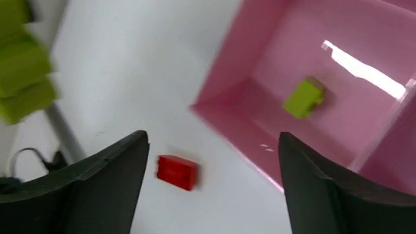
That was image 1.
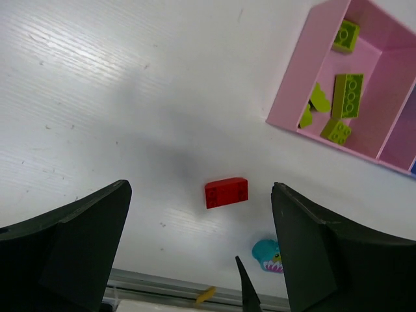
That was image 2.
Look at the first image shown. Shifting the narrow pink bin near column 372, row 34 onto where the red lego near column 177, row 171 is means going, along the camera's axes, 187 mm left, 147 mm down and 118 mm forward.
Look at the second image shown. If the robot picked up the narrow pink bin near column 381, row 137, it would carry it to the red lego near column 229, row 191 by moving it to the left in the frame.
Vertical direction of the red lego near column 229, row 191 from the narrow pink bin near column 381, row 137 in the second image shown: down
